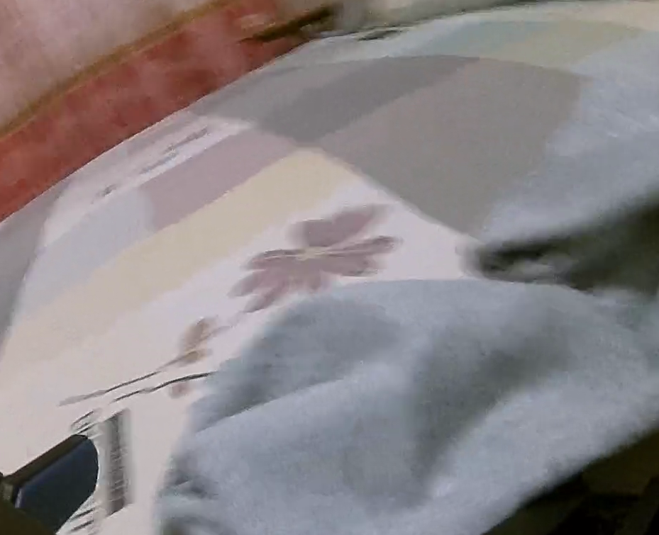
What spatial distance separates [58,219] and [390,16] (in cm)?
76.6

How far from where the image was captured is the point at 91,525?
0.20 m

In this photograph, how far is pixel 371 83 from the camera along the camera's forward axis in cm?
65.7

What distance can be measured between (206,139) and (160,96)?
161.8cm

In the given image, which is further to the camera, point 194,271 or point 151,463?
point 194,271

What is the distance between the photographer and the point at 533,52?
53.5cm

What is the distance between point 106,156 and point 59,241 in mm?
608

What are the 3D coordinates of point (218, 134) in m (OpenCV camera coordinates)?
(-0.163, -0.201, 0.768)

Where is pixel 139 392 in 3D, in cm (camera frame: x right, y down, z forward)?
(-10.7, 7.0, 28.1)

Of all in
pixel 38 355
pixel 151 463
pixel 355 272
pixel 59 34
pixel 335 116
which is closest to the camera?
pixel 151 463

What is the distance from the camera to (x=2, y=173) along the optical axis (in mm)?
1987

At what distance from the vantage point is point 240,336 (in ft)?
0.95

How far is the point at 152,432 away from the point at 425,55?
2.041ft

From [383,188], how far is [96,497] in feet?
0.90

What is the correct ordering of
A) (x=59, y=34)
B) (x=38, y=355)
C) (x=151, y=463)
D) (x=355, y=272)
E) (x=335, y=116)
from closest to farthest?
(x=151, y=463)
(x=355, y=272)
(x=38, y=355)
(x=335, y=116)
(x=59, y=34)

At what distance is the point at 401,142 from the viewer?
1.433ft

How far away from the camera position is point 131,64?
208.6 centimetres

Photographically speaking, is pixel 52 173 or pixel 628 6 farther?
pixel 52 173

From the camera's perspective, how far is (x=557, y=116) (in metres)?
0.37

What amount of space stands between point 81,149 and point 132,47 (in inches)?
19.79

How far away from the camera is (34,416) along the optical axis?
30.2cm

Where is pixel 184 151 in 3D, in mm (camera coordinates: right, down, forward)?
(-213, -177, 761)

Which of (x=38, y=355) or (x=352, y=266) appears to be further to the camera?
(x=38, y=355)
